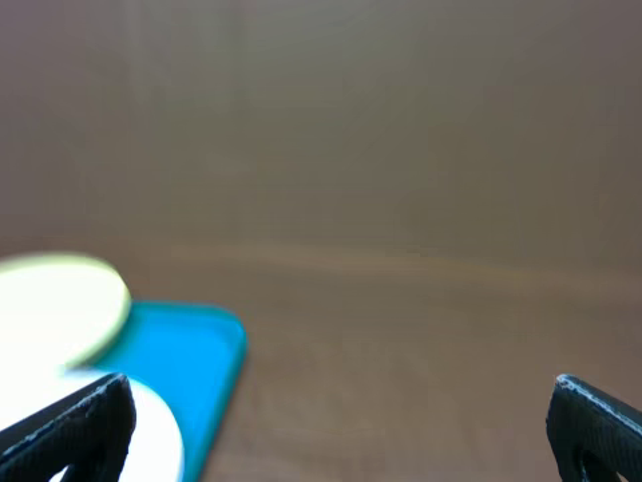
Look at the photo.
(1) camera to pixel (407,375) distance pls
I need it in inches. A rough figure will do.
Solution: 16 inches.
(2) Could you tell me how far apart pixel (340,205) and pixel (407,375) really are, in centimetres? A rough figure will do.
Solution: 30 centimetres.
